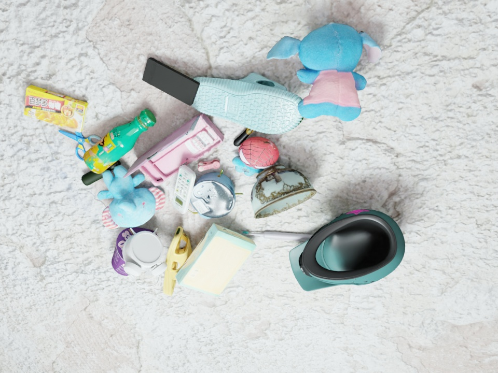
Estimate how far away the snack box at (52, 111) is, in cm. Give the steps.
Edges: (24, 99), (84, 118)
Physical size ≈ 15.6 cm
Apparent size = √((84 - 24)² + (118 - 99)²) = 63 px
Focal length ≈ 480 px
Distance = focal length · physical size / apparent size = 480 · 15.6 / 63 = 118.9 cm
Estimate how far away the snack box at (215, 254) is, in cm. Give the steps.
Edges: (235, 231), (193, 289)
Physical size ≈ 19.5 cm
Apparent size = √((235 - 193)² + (289 - 231)²) = 72 px
Distance = focal length · physical size / apparent size = 480 · 19.5 / 72 = 130.0 cm
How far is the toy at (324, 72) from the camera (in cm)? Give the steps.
Edges: (266, 57), (380, 57)
Physical size ≈ 22.8 cm
Apparent size = 380 - 266 = 114 px
Distance = focal length · physical size / apparent size = 480 · 22.8 / 114 = 96.0 cm
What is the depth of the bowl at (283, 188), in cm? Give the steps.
Edges: (254, 216), (315, 190)
Physical size ≈ 16.0 cm
Apparent size = √((315 - 254)² + (216 - 190)²) = 66 px
Distance = focal length · physical size / apparent size = 480 · 16.0 / 66 = 116.4 cm
